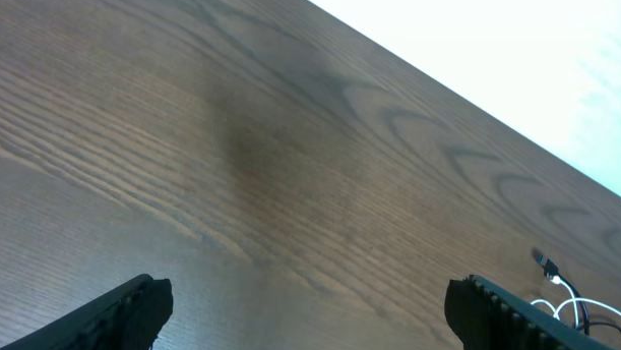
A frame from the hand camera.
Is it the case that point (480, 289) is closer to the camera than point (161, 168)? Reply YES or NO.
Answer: YES
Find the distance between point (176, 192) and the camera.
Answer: Relative to the camera, point (176, 192) sits at a depth of 35.0 cm.
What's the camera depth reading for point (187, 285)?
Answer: In camera coordinates, point (187, 285) has a depth of 33.3 cm.
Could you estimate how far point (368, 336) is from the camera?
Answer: The camera is separated from point (368, 336) by 38.1 cm.
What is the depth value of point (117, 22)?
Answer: The depth of point (117, 22) is 37.1 cm.
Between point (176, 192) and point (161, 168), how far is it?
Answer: Between point (161, 168) and point (176, 192), the distance is 3.1 cm.
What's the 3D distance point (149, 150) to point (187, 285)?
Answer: The real-world distance between point (149, 150) and point (187, 285) is approximately 14.7 cm.
